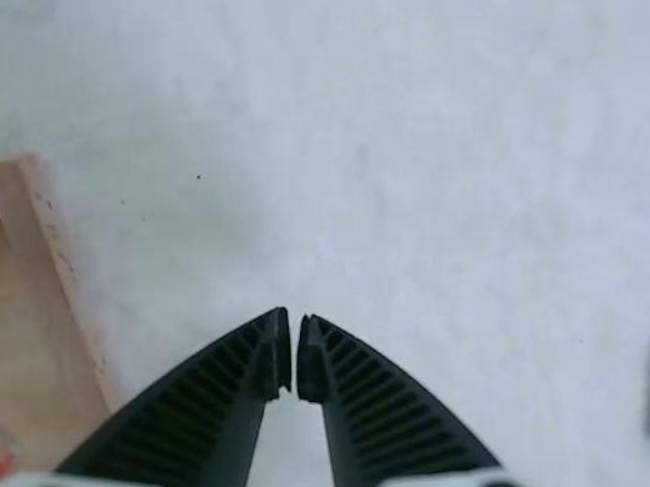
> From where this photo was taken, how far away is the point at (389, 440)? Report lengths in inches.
3.6 in or so.
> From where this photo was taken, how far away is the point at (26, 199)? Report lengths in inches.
5.4 in or so.
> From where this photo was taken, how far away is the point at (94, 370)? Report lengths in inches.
6.2 in or so.
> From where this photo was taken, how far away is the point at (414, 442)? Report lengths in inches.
3.5 in or so.
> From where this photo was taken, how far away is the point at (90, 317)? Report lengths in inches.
6.2 in or so.
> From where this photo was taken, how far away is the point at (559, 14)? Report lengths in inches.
4.9 in or so.
